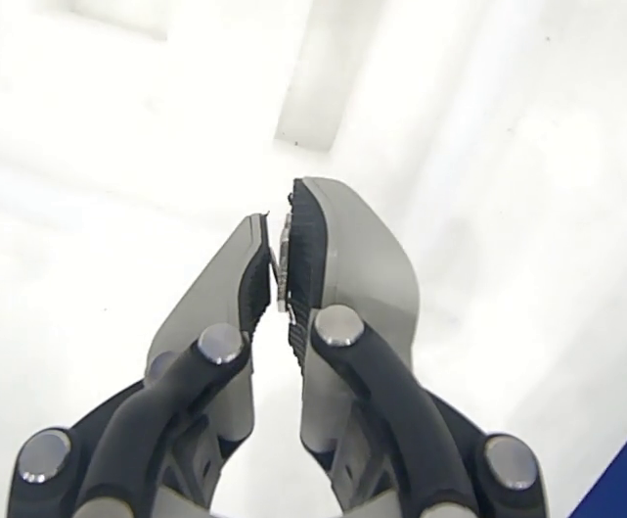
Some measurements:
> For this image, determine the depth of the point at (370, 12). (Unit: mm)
roughly 157 millimeters
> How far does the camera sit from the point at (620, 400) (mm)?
roughly 279 millimeters
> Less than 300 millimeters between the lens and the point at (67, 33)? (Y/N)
Y
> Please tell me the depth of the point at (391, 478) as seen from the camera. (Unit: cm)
roughly 7.1 centimeters
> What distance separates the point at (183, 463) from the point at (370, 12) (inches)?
roughly 5.9 inches
